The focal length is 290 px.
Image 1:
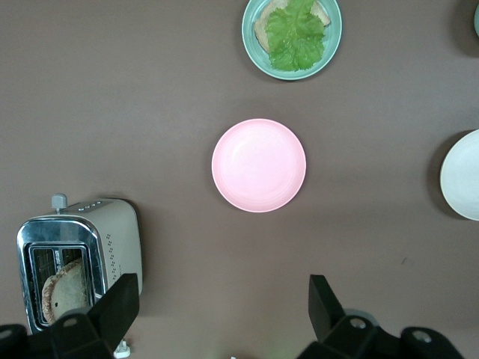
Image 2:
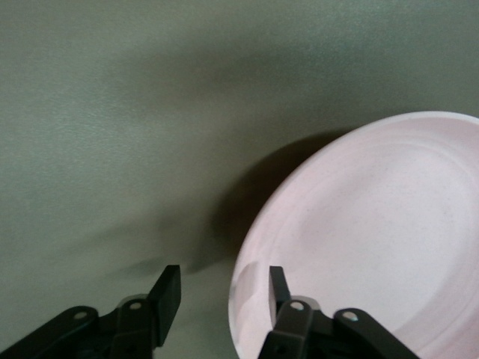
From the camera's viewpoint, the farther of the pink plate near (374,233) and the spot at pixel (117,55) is the pink plate near (374,233).
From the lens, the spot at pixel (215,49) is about 0.14 m away.
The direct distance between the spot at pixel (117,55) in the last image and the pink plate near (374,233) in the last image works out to 0.18 m.
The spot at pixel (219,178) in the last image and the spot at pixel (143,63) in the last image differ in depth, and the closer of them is the spot at pixel (143,63) in the last image.
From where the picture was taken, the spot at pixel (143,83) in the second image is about 0.14 m away.
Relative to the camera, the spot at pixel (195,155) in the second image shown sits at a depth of 0.16 m.
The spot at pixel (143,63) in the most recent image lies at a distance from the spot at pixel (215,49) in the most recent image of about 0.04 m.
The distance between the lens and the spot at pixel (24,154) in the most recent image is 0.14 m.
